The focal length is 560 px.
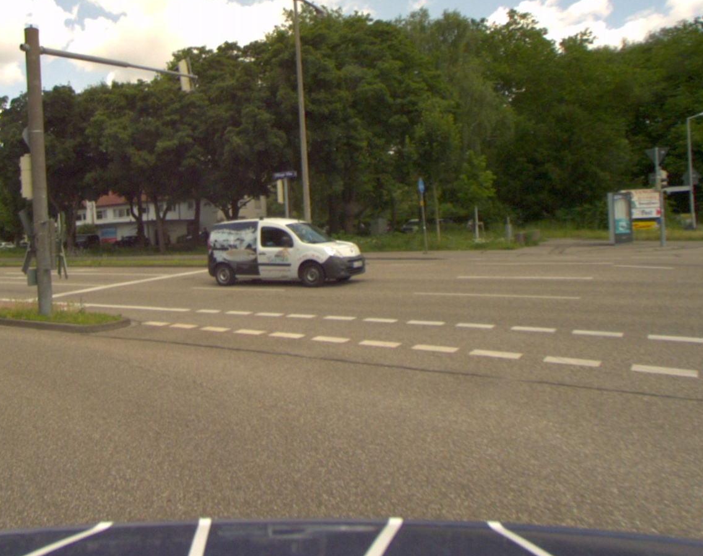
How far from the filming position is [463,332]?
8762mm

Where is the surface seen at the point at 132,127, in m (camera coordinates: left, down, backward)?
(14.13, -9.64, -33.43)

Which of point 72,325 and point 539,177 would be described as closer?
point 72,325

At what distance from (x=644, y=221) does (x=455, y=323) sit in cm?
3259

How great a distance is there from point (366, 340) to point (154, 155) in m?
31.5

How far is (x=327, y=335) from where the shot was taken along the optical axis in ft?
28.7

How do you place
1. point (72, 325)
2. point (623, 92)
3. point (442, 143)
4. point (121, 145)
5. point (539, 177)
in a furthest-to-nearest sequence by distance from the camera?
1. point (623, 92)
2. point (539, 177)
3. point (121, 145)
4. point (442, 143)
5. point (72, 325)

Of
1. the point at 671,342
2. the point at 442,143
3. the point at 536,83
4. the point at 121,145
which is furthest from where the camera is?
the point at 536,83

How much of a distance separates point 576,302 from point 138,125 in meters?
30.5

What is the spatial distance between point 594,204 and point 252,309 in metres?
38.3

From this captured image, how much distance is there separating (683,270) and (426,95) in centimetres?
2186

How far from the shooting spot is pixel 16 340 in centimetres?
880

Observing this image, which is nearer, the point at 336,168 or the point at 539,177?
the point at 336,168

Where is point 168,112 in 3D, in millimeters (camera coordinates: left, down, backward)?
(11757, -10491, -33572)

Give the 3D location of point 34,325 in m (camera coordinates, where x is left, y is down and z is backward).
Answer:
(5.86, 0.93, -9.40)

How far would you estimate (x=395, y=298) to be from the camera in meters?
12.1

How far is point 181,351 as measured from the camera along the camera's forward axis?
25.7 ft

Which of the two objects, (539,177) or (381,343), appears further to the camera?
(539,177)

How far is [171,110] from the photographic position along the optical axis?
33089mm

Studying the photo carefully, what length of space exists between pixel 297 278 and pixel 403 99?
2279 cm

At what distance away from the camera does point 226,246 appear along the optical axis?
15151 mm

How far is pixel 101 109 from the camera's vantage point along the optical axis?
117 feet

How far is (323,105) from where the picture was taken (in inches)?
1195
